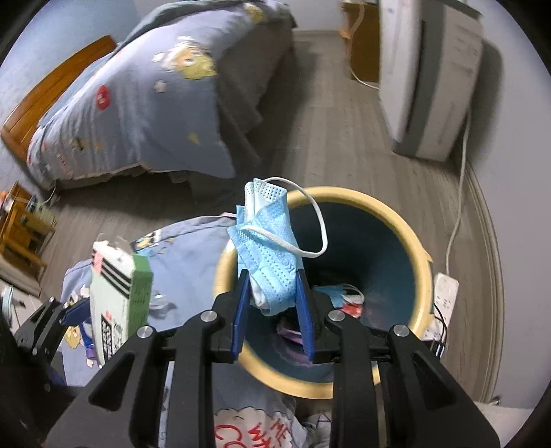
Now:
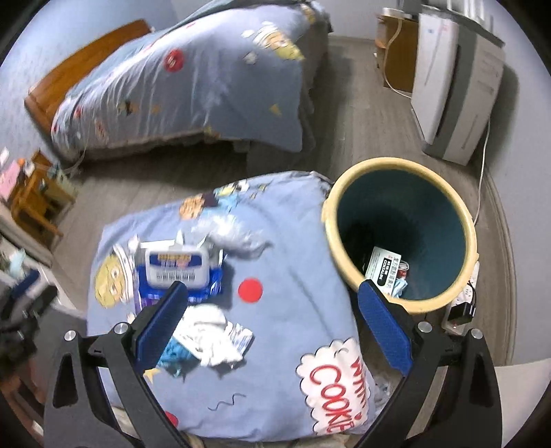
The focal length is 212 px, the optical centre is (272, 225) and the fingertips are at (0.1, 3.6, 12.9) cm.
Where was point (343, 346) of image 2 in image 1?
[238, 414]
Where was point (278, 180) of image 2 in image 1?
[187, 230]
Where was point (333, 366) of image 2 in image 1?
[233, 428]
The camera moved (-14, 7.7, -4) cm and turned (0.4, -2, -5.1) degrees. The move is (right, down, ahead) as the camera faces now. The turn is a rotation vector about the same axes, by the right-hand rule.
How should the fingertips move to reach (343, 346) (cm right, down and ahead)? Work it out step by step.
Same point in image 1: (238, 414)
Lens distortion: too large to triangulate
Depth: about 21.6 cm
Right of the camera: about 8.6 cm
Down from the camera: about 14.6 cm
Offset = (right, down, depth) - fingertips = (8.6, 14.6, 21.6) - (0.1, 3.6, 12.9) = (8.5, 11.0, 8.7) cm
Between the fingers? no
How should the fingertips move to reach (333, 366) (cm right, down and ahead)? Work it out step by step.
Same point in image 1: (233, 428)
Lens distortion: too large to triangulate
Depth: about 21.0 cm
Right of the camera: about 7.4 cm
Down from the camera: about 17.2 cm
Offset = (right, down, depth) - fingertips = (7.4, 17.2, 21.0) - (0.1, 3.6, 12.9) = (7.3, 13.6, 8.1) cm
Between the fingers? no
